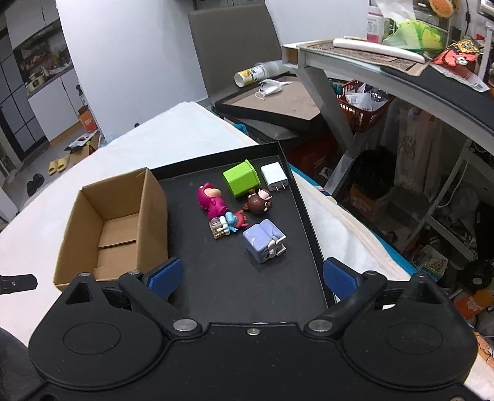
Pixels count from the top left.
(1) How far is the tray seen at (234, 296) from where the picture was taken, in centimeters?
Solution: roughly 30.3 cm
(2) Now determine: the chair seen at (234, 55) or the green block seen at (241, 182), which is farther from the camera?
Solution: the chair
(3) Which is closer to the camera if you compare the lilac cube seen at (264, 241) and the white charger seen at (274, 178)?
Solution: the lilac cube
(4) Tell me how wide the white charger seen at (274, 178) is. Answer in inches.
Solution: roughly 1.6 in
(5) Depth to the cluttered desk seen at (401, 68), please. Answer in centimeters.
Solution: roughly 22.5 cm
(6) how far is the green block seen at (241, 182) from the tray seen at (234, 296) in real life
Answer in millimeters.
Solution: roughly 185 mm
